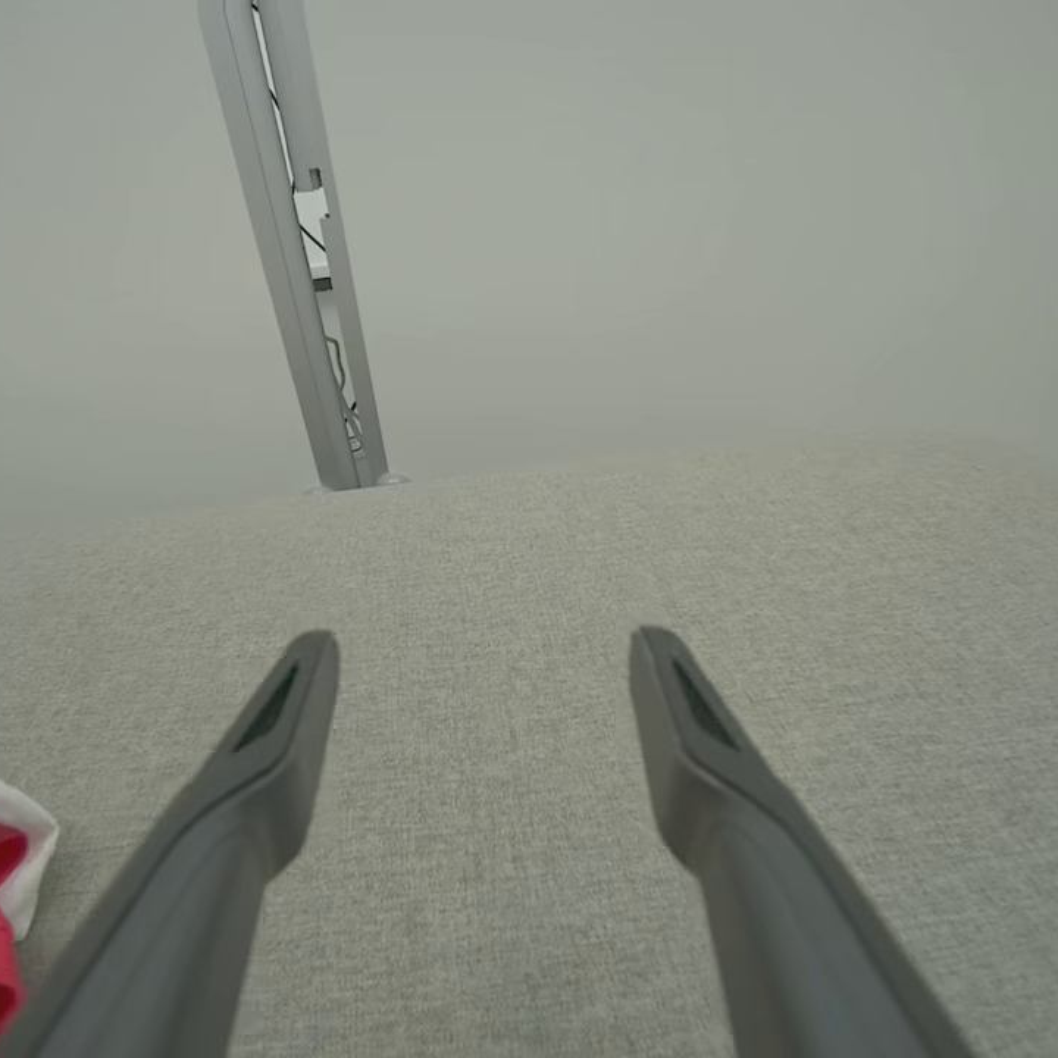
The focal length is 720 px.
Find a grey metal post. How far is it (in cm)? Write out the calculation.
Location: (297, 250)
Opposite edges: (257, 250), (345, 232)
Span in pixels = sqrt((345 - 257)^2 + (250 - 232)^2) = 90 px
True span ≈ 7.2 cm
Distance from the camera = focal length * true span / span in pixels = 720 * 7.2 / 90 = 57.6 cm
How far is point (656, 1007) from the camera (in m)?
0.151
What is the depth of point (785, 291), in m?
0.623
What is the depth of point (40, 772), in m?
0.219
